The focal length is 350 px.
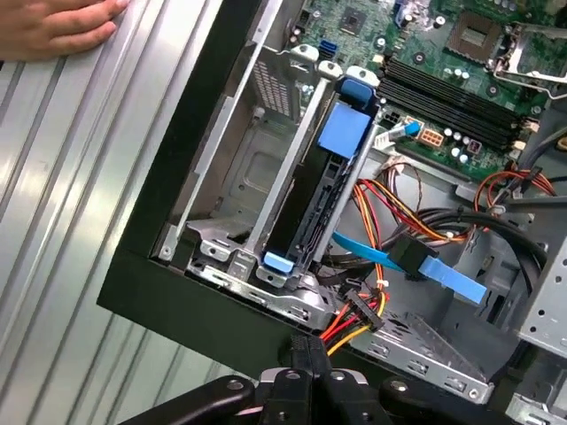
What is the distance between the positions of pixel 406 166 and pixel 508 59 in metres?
0.13

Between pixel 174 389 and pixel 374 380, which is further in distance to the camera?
pixel 174 389

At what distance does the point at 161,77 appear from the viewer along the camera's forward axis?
35.8 centimetres

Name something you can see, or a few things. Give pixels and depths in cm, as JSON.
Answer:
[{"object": "power connector", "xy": [360, 312], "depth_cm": 18.2}, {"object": "bay-seated disk", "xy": [313, 208], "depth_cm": 20.0}]

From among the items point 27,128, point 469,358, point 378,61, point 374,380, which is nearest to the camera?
point 374,380

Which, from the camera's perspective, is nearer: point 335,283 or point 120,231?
point 335,283

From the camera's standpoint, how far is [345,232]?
1.146 ft

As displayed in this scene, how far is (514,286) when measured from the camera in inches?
12.90

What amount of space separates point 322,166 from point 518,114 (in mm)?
235

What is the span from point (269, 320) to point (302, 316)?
0.02 meters

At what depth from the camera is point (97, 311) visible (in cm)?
36.8

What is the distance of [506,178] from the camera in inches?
12.68

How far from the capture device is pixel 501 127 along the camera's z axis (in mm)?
322

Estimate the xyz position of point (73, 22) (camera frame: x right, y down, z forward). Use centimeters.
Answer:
(-19.8, -18.3, 32.6)

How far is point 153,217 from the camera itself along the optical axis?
7.25 inches

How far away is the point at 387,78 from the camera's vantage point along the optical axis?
1.069 feet

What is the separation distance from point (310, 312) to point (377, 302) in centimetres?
3.7

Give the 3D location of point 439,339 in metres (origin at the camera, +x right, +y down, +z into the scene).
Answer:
(0.117, 0.092, 0.260)
